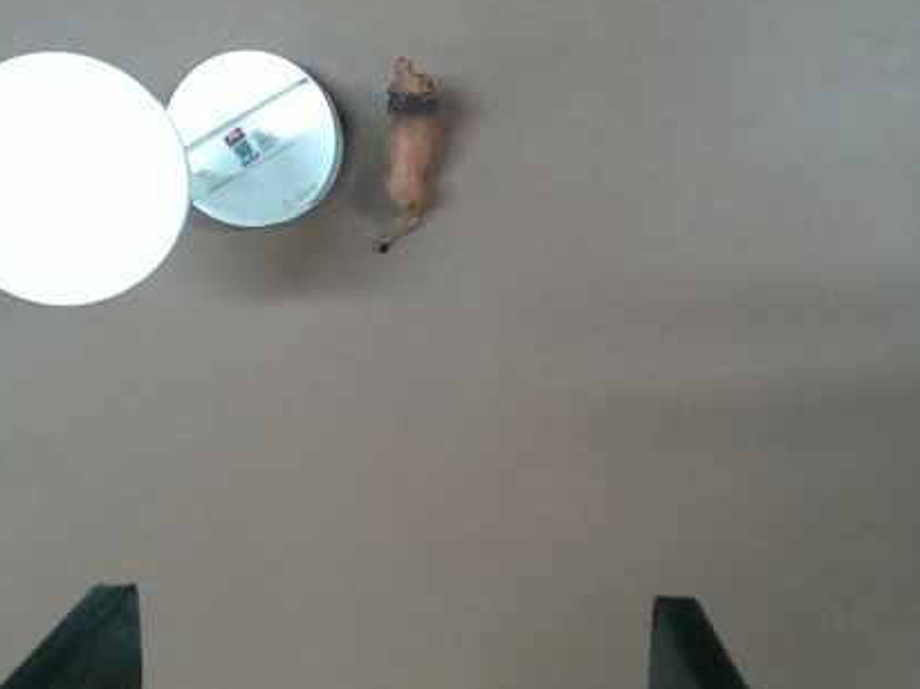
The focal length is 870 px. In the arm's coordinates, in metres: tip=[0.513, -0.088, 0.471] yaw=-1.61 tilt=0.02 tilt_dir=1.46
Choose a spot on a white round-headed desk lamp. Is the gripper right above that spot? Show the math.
White round-headed desk lamp: pixel (68, 178)
Going straight down, the gripper lands at: (448, 345)
Gap right in the picture ~ -0.171 m
Gap up in the picture ~ 0.108 m
Picture right, in the arm's axes = (cos(yaw), sin(yaw)) = (cos(-1.61), sin(-1.61)) = (-0.039, -0.999)
Picture up, in the arm's axes = (-sin(yaw), cos(yaw)) = (0.999, -0.039)
Move = gap right * picture right + gap up * picture up = -0.171 * (-0.039, -0.999) + 0.108 * (0.999, -0.039) = (0.115, 0.167) m
Goal = tip + move = (0.513, -0.088) + (0.115, 0.167) = (0.628, 0.079) m
Distance to move = sqrt(0.115**2 + 0.167**2) = 0.203 m
Lined up (within 0.02 m)? 0.203 >= 0.02, so no
